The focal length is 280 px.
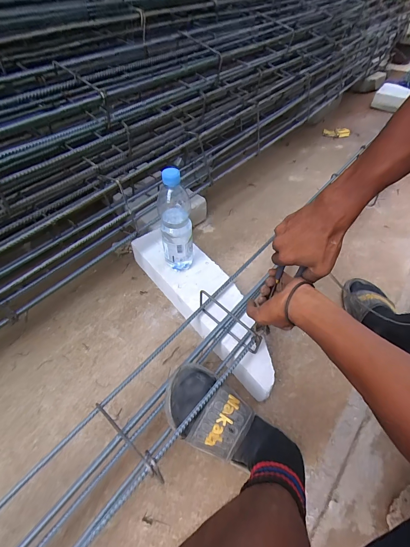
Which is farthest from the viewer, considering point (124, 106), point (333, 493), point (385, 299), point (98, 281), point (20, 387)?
point (124, 106)

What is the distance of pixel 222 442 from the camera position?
0.418 metres

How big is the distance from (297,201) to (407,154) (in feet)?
2.318

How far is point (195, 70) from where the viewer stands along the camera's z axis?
30.74 inches

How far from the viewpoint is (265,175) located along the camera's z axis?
1062 millimetres

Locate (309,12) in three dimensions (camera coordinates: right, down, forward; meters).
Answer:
(0.379, -0.947, 1.018)

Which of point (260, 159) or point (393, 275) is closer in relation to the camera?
point (393, 275)

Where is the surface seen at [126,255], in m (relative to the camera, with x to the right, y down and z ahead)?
(-0.229, -0.053, 0.816)

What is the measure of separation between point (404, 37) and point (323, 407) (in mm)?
2564

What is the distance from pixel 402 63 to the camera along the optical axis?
1.948 metres

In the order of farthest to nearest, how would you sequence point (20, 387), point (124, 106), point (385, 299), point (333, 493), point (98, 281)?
point (124, 106)
point (98, 281)
point (385, 299)
point (20, 387)
point (333, 493)

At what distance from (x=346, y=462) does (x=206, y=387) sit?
300 millimetres

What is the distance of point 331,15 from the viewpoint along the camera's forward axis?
107.0 cm

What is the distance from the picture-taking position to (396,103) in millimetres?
1488

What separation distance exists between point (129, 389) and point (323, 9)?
4.701 ft

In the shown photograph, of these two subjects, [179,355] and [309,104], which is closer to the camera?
[179,355]

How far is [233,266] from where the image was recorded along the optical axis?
2.557 feet

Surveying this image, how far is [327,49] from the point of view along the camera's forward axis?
1.125 m

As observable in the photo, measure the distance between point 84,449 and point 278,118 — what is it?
113.2cm

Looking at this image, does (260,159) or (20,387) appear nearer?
(20,387)

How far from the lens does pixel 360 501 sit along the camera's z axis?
17.44 inches

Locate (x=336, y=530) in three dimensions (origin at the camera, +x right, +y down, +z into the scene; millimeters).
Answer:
(197, 384, 418)

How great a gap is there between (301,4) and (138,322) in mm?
1253
